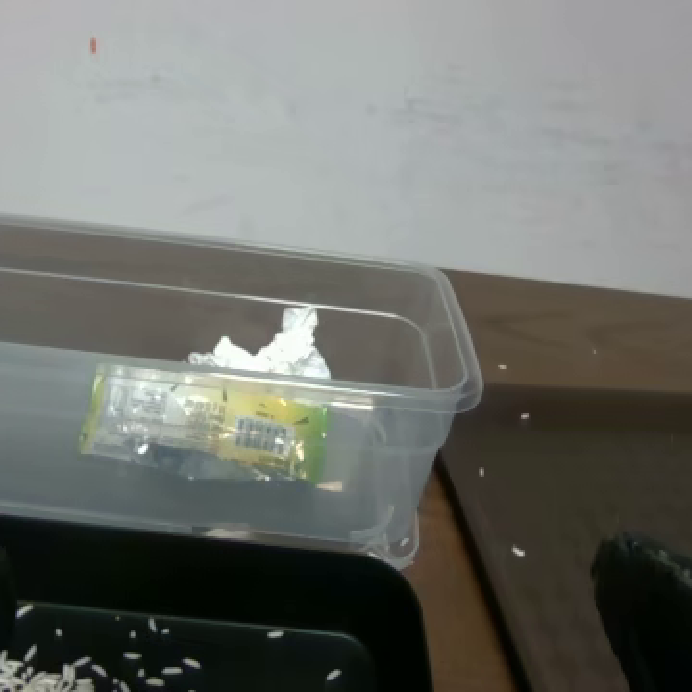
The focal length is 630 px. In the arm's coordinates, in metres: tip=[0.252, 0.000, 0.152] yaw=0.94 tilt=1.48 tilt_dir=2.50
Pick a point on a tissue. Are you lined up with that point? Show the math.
Tissue: pixel (289, 356)
Going straight down, the gripper lands: below the image
Gap right in the image ~ 0.009 m
Gap up in the image ~ 0.246 m
Image right, in the arm's axes = (cos(yaw), sin(yaw)) = (cos(0.94), sin(0.94)) = (0.590, 0.808)
Image up, in the arm's axes = (-sin(yaw), cos(yaw)) = (-0.808, 0.590)
Move = gap right * image right + gap up * image up = 0.009 * (0.590, 0.808) + 0.246 * (-0.808, 0.590) = (-0.193, 0.152) m
Target = tip + move = (0.252, 0.000) + (-0.193, 0.152) = (0.059, 0.152) m
Distance to move = sqrt((-0.193)**2 + 0.152**2) = 0.246 m
Lined up (within 0.02 m)? 0.246 >= 0.02, so no
